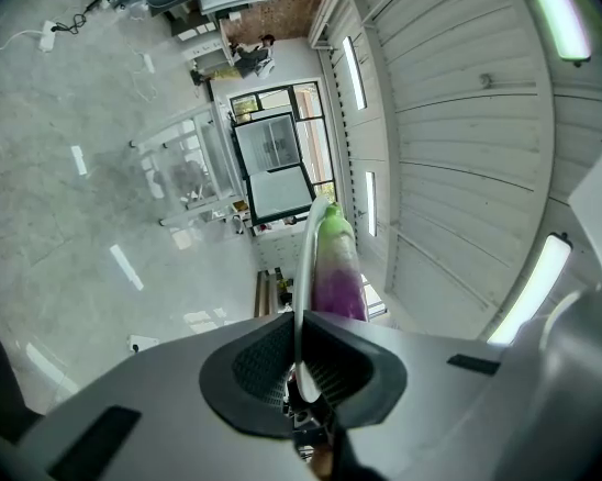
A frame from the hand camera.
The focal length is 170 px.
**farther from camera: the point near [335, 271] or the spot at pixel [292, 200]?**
The spot at pixel [292, 200].

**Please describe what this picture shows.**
A sideways wide-angle view shows a gripper with black fingers near a green and purple object, inside a large room with a glossy grey floor, windows and a white ceiling with long lights.

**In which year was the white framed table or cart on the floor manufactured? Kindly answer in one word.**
Unknown

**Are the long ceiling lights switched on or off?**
The long ceiling lights are switched on.

